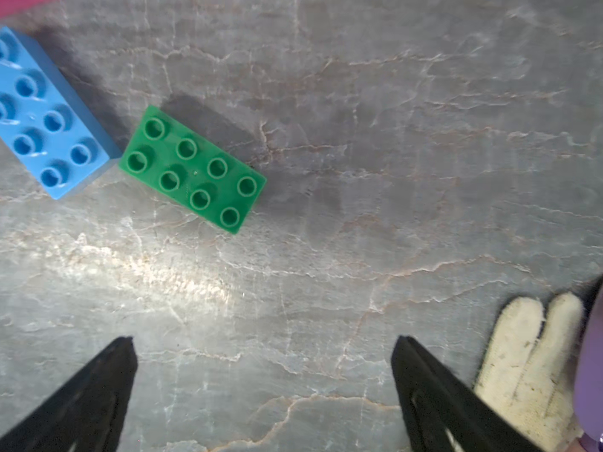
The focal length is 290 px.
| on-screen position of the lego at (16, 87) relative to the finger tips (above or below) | above |
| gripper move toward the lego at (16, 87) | 10 cm to the left, 7 cm up, 6 cm forward |
